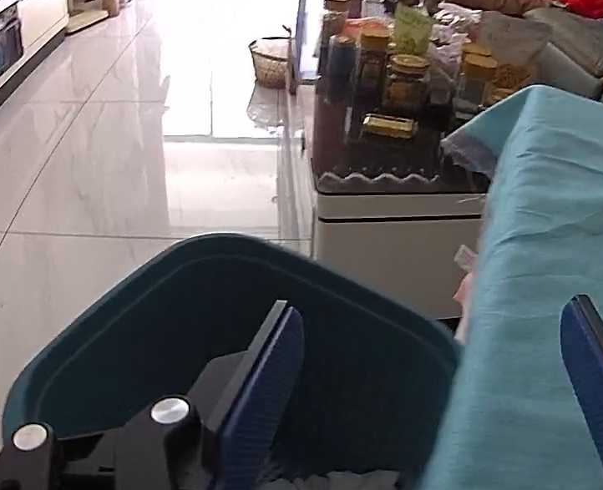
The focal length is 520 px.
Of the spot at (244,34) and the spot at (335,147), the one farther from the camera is the spot at (244,34).
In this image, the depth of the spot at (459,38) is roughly one hundred three centimetres.
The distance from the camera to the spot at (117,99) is one hundred eighty-four centimetres.
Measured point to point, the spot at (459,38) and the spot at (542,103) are seventy-six centimetres apart.
